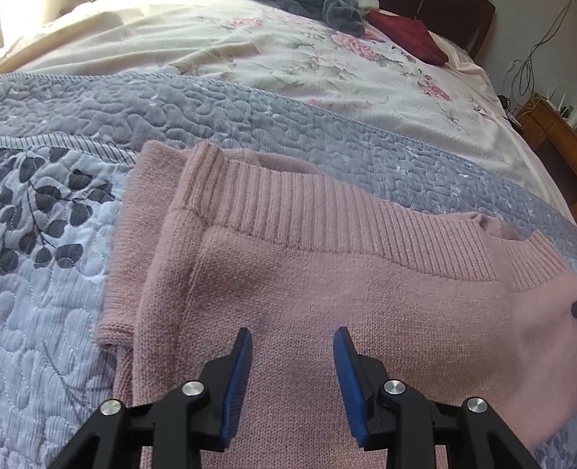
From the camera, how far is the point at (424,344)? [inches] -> 6.4 in
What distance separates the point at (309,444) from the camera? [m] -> 0.119 m
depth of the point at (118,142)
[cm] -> 20.9 cm
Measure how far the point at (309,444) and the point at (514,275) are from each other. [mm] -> 289 mm
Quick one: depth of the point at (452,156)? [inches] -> 16.0 in
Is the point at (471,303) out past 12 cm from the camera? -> yes
